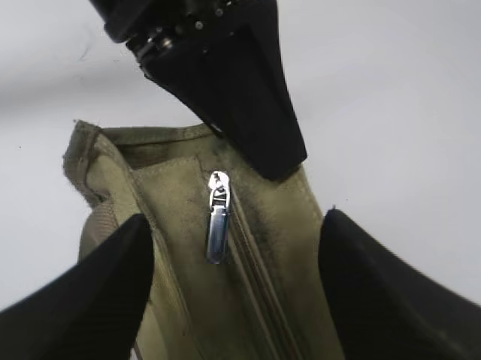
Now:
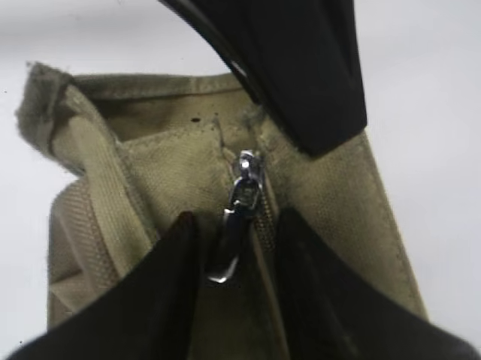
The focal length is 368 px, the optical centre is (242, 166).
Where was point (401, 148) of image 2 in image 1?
[366, 166]
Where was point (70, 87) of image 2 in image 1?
[100, 134]
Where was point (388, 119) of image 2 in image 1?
[352, 142]
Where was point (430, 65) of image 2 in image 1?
[385, 94]
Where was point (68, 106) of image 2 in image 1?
[99, 148]
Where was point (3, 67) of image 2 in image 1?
[20, 122]
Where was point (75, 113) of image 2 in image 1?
[102, 153]
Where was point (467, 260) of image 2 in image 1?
[432, 258]
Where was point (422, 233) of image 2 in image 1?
[390, 237]
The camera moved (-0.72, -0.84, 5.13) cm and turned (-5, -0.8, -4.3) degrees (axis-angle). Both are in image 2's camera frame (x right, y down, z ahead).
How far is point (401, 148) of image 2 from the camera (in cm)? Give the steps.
In image 1: (366, 166)
Lens distortion: small
Without the rotation = (366, 166) rotated by (5, 0.8, 4.3) degrees = (373, 143)
Disparity in x = 373 - 401 = -28 px
Pixels from centre = 373 - 242 = 131 px
Depth = (focal length * move right - pixels from centre * move ahead) / disparity = (368 * (-0.72) - 131 * 5.13) / (-28) = (-264.96 - 672.03) / (-28) = -936.99 / (-28) = 33.5 cm
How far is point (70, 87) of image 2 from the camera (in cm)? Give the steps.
In image 1: (100, 134)
Lens distortion: small
Without the rotation = (100, 134) rotated by (5, 0.8, 4.3) degrees = (108, 91)
Disparity in x = 108 - 70 = 38 px
Pixels from centre = 108 - 242 = -134 px
Depth = (focal length * move right - pixels from centre * move ahead) / disparity = (368 * (-0.72) - (-134) * 5.13) / 38 = (-264.96 - (-687.42)) / 38 = 422.46 / 38 = 11.1 cm
